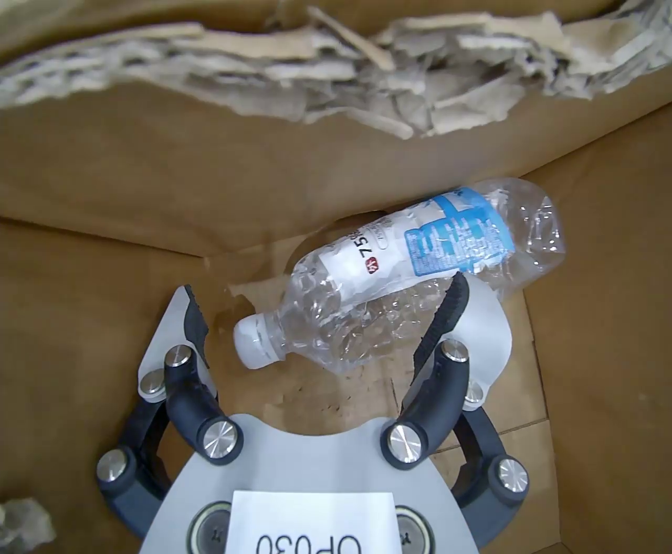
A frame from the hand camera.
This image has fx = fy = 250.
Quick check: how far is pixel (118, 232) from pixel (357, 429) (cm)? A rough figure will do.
11cm

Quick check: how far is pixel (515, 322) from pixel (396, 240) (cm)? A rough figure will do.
12cm

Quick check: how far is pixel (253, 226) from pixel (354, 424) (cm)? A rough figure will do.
15cm

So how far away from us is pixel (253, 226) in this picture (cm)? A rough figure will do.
14cm

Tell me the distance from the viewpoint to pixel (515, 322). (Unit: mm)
174mm

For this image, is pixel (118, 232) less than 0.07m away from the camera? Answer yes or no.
No

